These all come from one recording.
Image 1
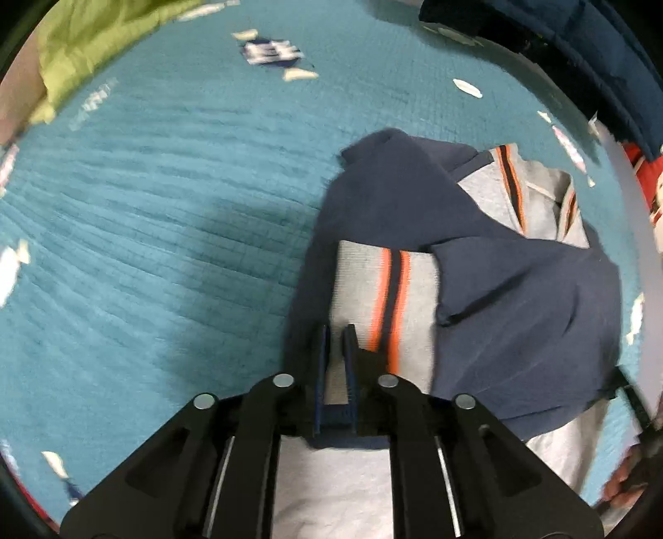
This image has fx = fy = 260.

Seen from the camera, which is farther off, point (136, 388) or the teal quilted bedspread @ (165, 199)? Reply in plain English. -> Checking point (136, 388) against the teal quilted bedspread @ (165, 199), the farther from the camera turns out to be the teal quilted bedspread @ (165, 199).
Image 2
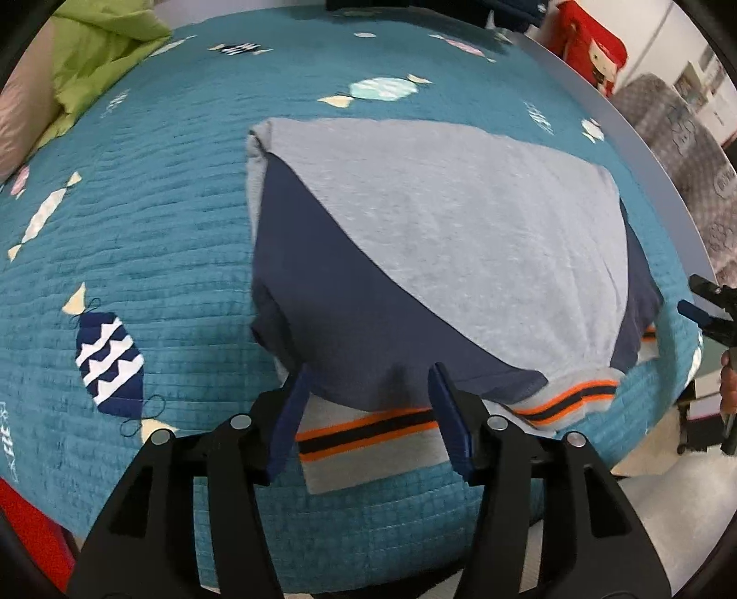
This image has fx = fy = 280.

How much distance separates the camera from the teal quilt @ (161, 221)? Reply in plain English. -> The z-distance from the camera to the teal quilt @ (161, 221) is 19 cm.
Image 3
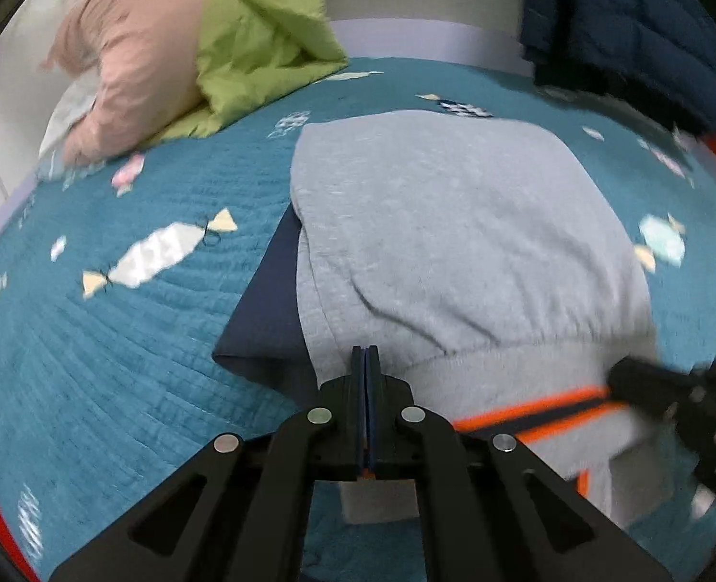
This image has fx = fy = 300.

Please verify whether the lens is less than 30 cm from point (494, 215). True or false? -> True.
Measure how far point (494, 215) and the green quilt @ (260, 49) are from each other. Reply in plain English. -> In the real scene, point (494, 215) and the green quilt @ (260, 49) are separated by 52 cm, point to point.
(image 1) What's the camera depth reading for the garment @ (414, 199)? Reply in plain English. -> The garment @ (414, 199) lies at roughly 15 cm from the camera.
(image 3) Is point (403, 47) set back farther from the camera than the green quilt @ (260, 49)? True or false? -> True.
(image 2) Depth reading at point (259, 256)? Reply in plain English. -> Looking through the camera, point (259, 256) is about 17 cm away.
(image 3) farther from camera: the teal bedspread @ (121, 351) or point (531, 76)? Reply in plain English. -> Of the teal bedspread @ (121, 351) and point (531, 76), the one with the larger depth is point (531, 76).
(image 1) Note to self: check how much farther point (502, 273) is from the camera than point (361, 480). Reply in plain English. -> Subtracting the depth of point (361, 480) from that of point (502, 273) gives 3 cm.
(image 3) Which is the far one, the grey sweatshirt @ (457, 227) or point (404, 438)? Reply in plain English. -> When the grey sweatshirt @ (457, 227) and point (404, 438) are compared by camera distance, the farther is the grey sweatshirt @ (457, 227).
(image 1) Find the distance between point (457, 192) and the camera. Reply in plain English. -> The distance from the camera to point (457, 192) is 15 cm.
